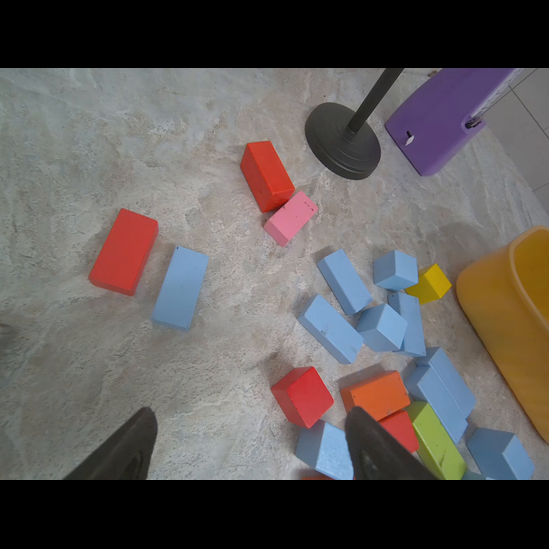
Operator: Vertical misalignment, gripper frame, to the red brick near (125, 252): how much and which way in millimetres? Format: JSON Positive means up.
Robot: {"up_mm": 30}
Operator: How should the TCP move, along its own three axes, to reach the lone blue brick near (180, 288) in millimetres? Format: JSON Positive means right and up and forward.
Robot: {"right_mm": -55, "up_mm": 5, "forward_mm": 92}
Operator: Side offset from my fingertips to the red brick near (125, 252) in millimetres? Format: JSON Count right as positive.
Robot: {"right_mm": -94}
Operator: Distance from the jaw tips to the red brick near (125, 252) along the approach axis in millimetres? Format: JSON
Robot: {"result_mm": 99}
